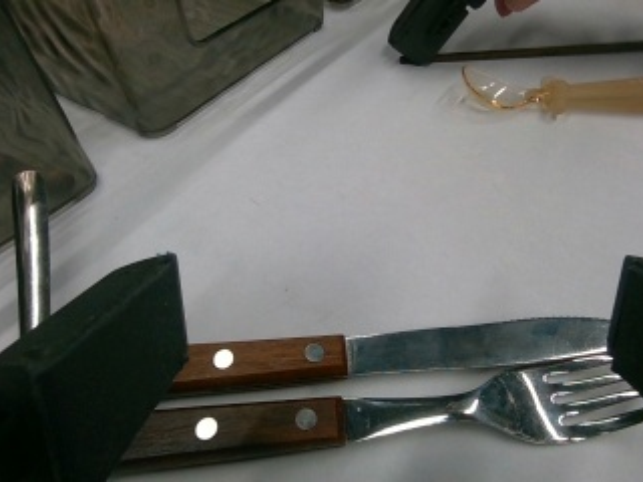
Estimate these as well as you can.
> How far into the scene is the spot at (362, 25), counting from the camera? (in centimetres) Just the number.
29.1
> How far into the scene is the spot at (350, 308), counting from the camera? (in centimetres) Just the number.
15.5
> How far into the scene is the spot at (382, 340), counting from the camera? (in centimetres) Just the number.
14.0
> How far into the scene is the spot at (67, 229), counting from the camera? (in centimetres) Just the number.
18.1
